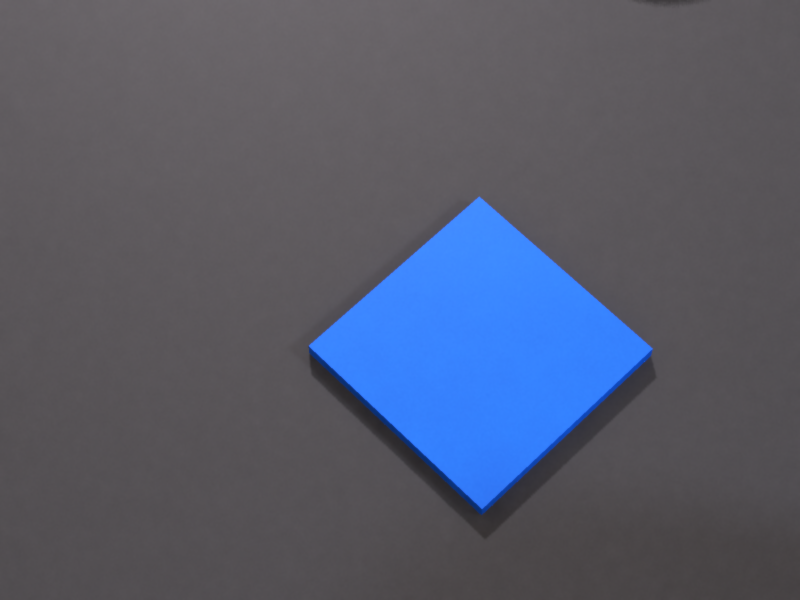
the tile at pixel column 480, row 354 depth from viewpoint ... 47.5 centimeters
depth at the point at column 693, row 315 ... 48.3 centimeters
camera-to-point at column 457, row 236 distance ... 48.8 centimeters
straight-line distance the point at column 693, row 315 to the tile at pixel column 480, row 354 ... 5.0 centimeters
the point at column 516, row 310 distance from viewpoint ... 47.9 centimeters
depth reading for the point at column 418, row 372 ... 47.3 centimeters
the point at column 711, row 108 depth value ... 50.7 centimeters
